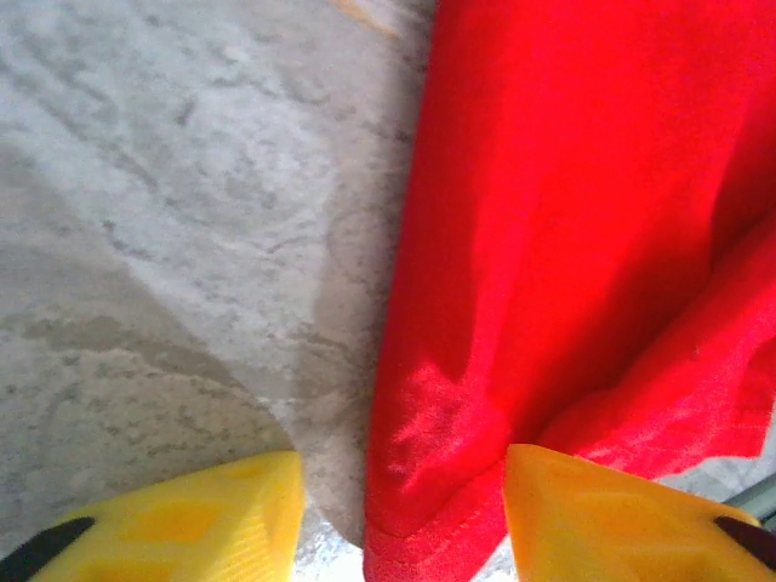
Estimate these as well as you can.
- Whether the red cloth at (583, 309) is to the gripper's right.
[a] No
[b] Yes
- b
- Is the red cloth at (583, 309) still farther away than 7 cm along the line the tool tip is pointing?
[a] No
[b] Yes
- a
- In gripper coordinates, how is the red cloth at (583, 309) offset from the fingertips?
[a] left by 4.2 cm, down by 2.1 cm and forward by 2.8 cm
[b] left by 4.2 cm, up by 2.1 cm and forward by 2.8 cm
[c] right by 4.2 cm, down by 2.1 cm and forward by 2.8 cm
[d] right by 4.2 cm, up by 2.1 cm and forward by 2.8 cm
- d
